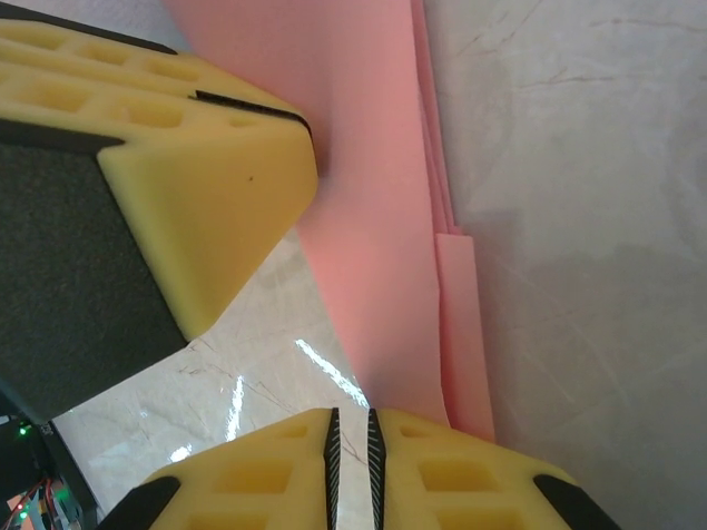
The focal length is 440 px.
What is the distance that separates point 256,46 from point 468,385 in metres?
0.081

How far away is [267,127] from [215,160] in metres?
0.014

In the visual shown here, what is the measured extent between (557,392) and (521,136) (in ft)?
0.135

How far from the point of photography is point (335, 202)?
0.091 m

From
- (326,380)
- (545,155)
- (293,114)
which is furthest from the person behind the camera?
(326,380)

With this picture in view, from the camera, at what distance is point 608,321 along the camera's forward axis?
2.50 inches

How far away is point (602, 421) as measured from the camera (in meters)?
0.067

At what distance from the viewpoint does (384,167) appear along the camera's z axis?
0.081 m

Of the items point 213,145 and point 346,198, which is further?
point 346,198

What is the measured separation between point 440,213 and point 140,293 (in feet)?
0.166

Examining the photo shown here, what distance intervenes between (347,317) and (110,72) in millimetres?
65

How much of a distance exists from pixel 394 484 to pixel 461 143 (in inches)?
2.10

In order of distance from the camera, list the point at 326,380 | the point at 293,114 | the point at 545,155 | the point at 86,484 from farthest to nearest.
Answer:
the point at 86,484, the point at 326,380, the point at 293,114, the point at 545,155

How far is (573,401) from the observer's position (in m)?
0.070

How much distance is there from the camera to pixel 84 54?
0.080 meters

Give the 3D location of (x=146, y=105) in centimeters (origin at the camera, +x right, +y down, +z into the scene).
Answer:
(-3.3, -2.5, 6.8)

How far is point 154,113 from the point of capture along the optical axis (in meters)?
0.069

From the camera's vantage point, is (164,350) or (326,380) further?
(326,380)

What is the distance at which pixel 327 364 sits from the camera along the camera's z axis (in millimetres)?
108

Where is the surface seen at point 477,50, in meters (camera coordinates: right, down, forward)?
(0.019, -0.033, 0.067)

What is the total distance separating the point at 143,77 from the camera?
0.076 meters

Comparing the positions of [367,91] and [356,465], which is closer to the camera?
[367,91]

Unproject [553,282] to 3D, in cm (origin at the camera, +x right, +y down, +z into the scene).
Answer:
(3.1, 0.3, 6.7)
